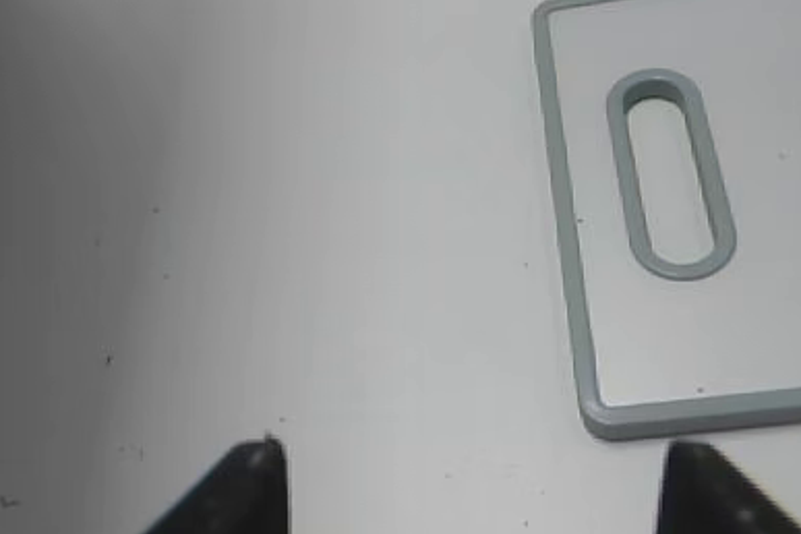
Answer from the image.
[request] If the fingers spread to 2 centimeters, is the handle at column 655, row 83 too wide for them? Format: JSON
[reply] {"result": true}
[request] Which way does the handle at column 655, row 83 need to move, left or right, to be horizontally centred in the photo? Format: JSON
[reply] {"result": "left"}
